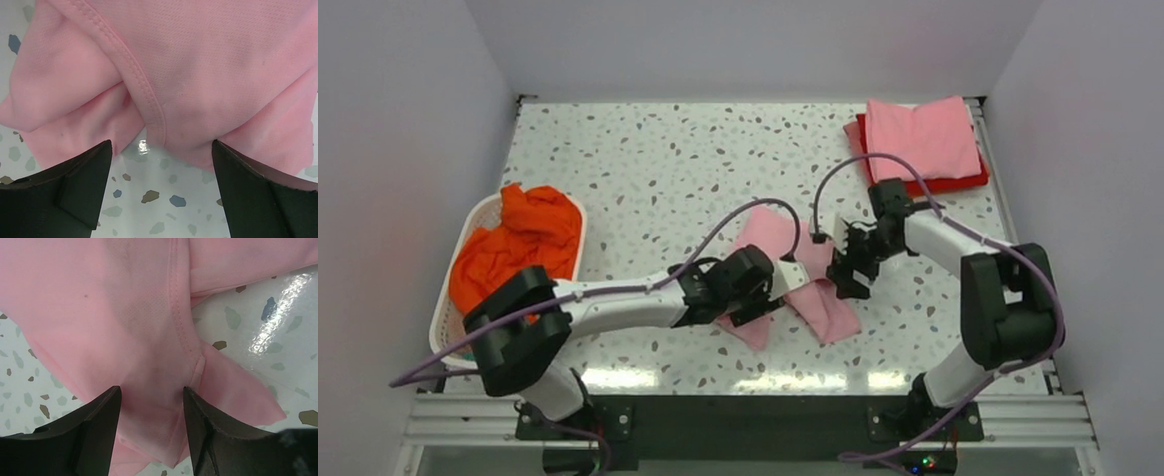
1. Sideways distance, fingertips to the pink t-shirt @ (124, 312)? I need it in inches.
0.7 left
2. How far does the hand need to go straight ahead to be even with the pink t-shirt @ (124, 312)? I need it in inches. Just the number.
1.2
